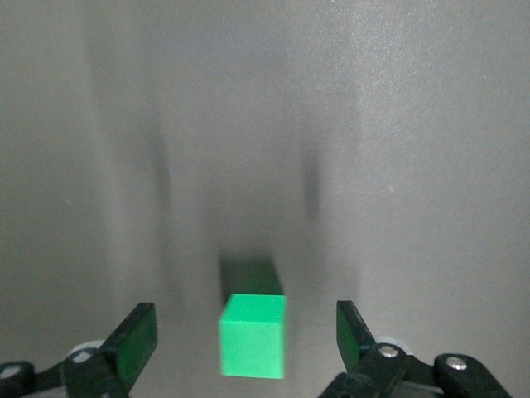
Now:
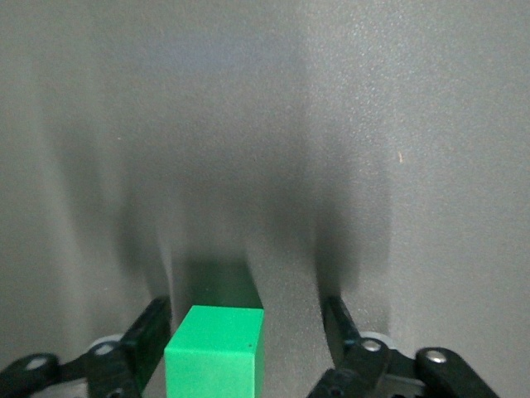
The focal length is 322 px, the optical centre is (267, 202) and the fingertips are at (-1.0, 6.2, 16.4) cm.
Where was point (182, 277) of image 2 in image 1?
[221, 272]
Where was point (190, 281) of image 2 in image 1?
[227, 275]
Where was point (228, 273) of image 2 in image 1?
[256, 268]
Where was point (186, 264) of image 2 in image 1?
[223, 261]
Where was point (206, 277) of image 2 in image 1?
[239, 272]
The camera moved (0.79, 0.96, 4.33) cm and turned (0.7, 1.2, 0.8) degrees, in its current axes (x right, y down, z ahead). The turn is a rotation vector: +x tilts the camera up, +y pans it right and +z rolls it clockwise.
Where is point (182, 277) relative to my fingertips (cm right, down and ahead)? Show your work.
Same point in image 1: (221, 272)
Lens distortion: small
Corrected for the turn = (221, 272) rotated by (-0.7, -1.2, -0.8) degrees = (215, 277)
Parallax in x = 215 - 182 = 33 px
Pixels from centre = 215 - 267 = -52 px
Depth = (focal length · move right - pixels from centre · move ahead) / parallax = (322 · 0.79 - (-52) · 4.33) / 33 = (254.38 - (-225.16)) / 33 = 479.54 / 33 = 14.5 cm
Right of the camera = (x - centre x) · depth / focal length = (182 - 267) · 14.5 / 322 = -3.8 cm
Down from the camera = (y - centre y) · depth / focal length = (277 - 202) · 14.5 / 322 = 3.4 cm
From the fingertips = (right, down, depth) - fingertips = (-3.8, 3.4, 14.5) - (-1.0, 6.2, 16.4) = (-2.8, -2.8, -1.9) cm
Between the fingers? no
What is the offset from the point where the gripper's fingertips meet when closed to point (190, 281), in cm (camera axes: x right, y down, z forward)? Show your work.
Same point in image 1: (227, 275)
Lens distortion: small
Corrected for the turn = (227, 275) rotated by (-0.7, -1.2, -0.8) degrees = (221, 280)
Parallax in x = 221 - 190 = 31 px
Pixels from centre = 221 - 267 = -46 px
Depth = (focal length · move right - pixels from centre · move ahead) / parallax = (322 · 0.79 - (-46) · 4.33) / 31 = (254.38 - (-199.18)) / 31 = 453.56 / 31 = 14.6 cm
Right of the camera = (x - centre x) · depth / focal length = (190 - 267) · 14.6 / 322 = -3.5 cm
Down from the camera = (y - centre y) · depth / focal length = (281 - 202) · 14.6 / 322 = 3.6 cm
From the fingertips = (right, down, depth) - fingertips = (-3.5, 3.6, 14.6) - (-1.0, 6.2, 16.4) = (-2.5, -2.6, -1.8) cm
Between the fingers? no
